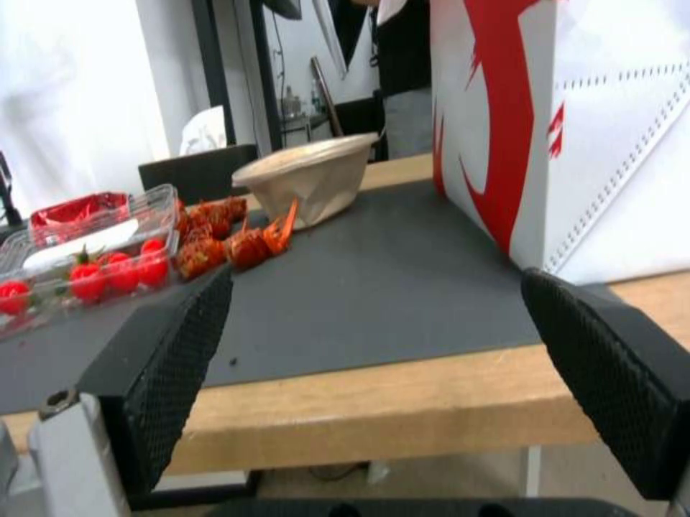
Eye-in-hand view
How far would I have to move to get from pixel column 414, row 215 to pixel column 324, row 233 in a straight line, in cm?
about 11 cm
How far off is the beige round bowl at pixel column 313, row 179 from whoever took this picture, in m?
about 0.40 m
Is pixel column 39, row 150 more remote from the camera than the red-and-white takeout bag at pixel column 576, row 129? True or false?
true
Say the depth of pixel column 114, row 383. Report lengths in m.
about 0.07 m
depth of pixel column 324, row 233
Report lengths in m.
about 0.42 m
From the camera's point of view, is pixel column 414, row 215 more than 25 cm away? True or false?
true
